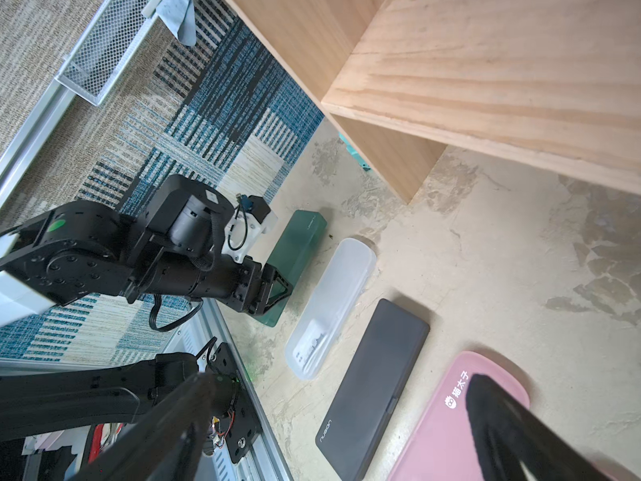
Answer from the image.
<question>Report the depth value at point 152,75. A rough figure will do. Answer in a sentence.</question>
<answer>From the lens, point 152,75 is about 53cm away.</answer>
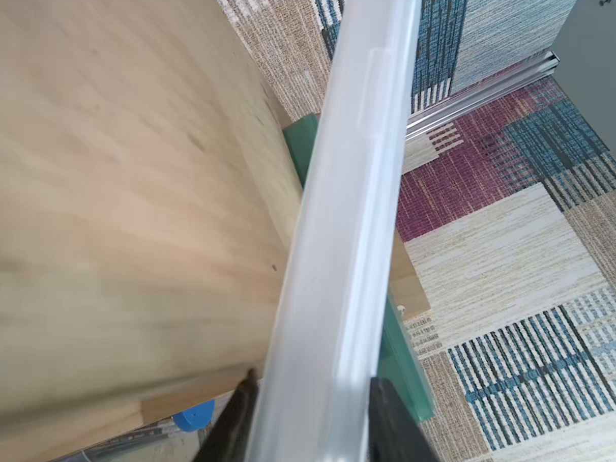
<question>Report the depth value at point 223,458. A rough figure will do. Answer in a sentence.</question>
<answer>From the lens, point 223,458 is about 7cm away.</answer>
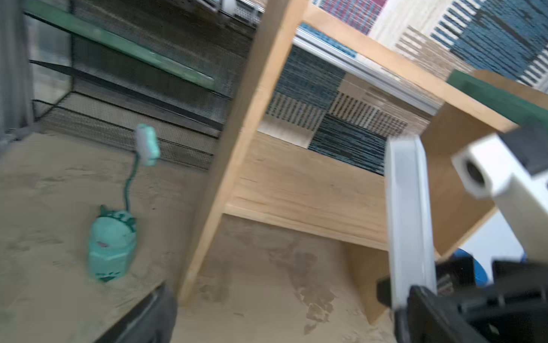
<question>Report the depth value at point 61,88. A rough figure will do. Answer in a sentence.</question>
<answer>From the lens, point 61,88 is about 55cm away.</answer>
